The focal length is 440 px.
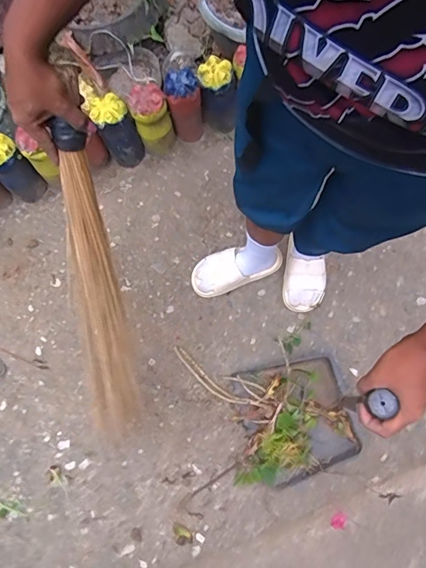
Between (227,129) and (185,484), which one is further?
(227,129)

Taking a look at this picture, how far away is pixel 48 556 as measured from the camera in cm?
100.6

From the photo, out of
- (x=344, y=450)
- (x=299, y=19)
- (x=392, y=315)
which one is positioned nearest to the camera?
(x=299, y=19)

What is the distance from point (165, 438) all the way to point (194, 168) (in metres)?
0.718

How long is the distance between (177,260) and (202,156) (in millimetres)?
310

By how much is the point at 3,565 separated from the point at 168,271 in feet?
2.593

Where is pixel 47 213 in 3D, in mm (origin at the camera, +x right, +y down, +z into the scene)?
(-459, -195, 1205)

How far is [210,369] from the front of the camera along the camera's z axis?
109.3cm

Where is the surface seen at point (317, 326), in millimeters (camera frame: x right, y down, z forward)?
(267, 108, 1112)

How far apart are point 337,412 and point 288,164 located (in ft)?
2.073

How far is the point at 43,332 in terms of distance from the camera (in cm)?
113.1

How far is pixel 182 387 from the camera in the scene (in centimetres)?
108.9

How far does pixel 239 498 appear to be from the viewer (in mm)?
1024

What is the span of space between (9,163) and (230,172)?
1.848 feet

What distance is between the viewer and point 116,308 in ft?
2.292

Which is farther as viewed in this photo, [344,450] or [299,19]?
[344,450]

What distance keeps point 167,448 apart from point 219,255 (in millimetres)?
496

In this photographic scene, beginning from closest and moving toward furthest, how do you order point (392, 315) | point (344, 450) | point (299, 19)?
point (299, 19)
point (344, 450)
point (392, 315)

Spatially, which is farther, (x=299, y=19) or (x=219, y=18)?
(x=219, y=18)

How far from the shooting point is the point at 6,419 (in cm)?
107.9

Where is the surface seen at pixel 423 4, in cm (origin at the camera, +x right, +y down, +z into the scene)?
(10.0, -13.2, 20.7)

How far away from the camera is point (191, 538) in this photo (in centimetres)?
100.7

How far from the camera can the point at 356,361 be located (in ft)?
3.586
